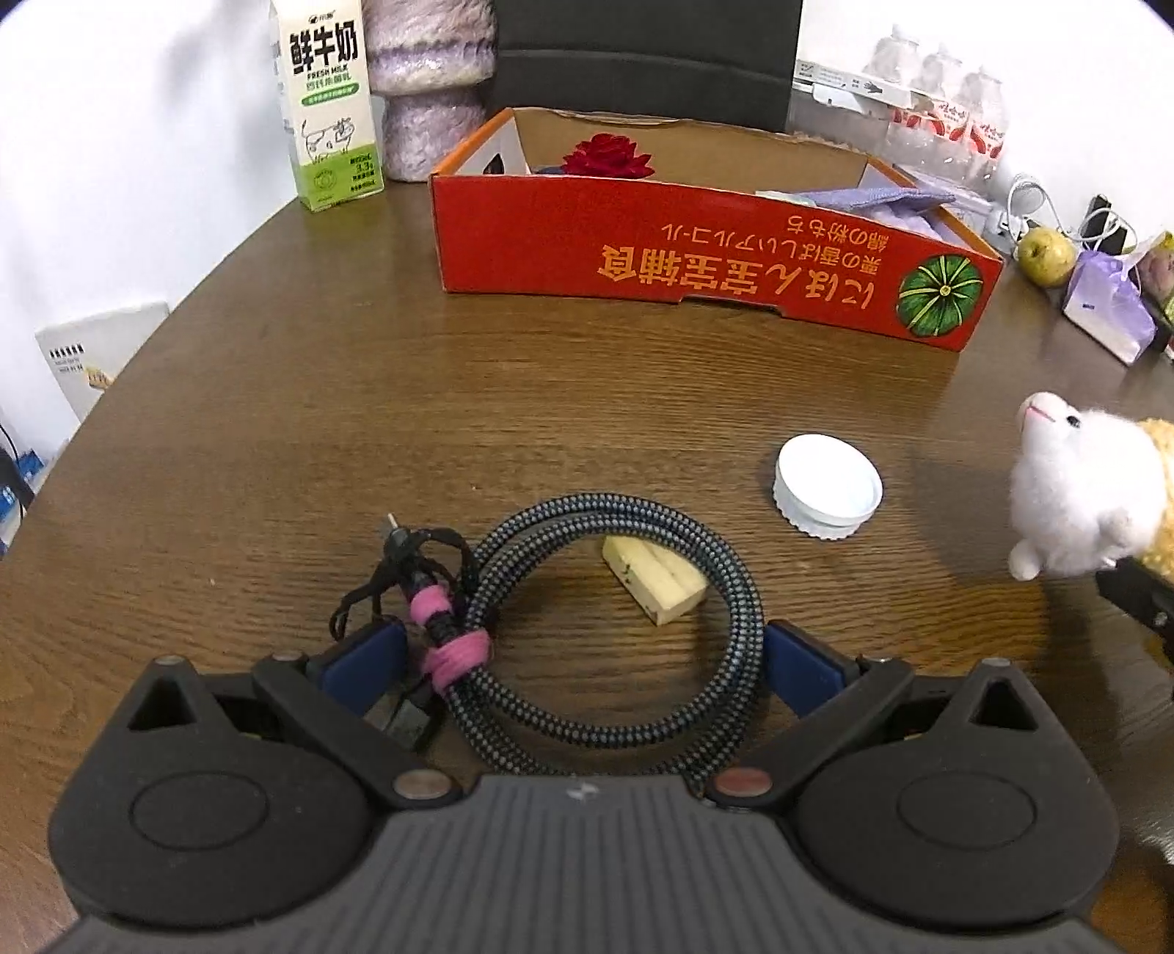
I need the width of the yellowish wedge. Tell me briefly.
The width of the yellowish wedge is 0.018m.
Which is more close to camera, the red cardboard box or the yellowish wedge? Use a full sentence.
Comparing the red cardboard box and the yellowish wedge, the smaller distance from the camera belongs to the yellowish wedge.
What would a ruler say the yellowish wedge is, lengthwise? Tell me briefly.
The estimated length of the yellowish wedge is 0.030m.
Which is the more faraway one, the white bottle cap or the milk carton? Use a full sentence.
Between the milk carton and the white bottle cap, the one that lies farther from the camera is the milk carton.
